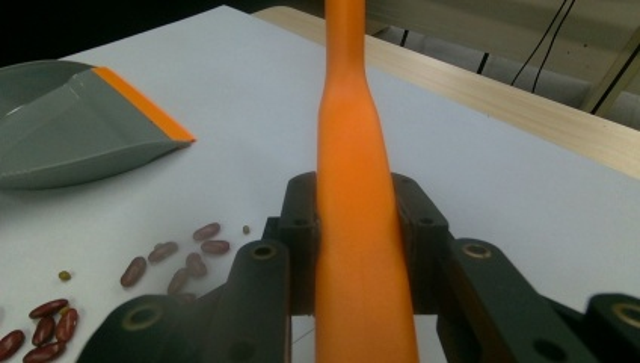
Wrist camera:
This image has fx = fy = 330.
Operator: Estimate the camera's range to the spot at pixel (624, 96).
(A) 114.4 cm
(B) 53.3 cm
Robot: A
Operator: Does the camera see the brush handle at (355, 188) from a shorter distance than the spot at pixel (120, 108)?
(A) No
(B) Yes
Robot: B
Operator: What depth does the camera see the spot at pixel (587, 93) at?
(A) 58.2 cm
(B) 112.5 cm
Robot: B
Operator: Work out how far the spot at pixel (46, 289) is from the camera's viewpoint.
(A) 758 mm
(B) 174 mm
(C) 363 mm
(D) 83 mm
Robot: B
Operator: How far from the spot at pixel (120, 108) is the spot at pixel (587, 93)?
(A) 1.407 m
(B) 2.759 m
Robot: A
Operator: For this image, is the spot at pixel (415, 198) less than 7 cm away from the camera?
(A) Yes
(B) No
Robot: B
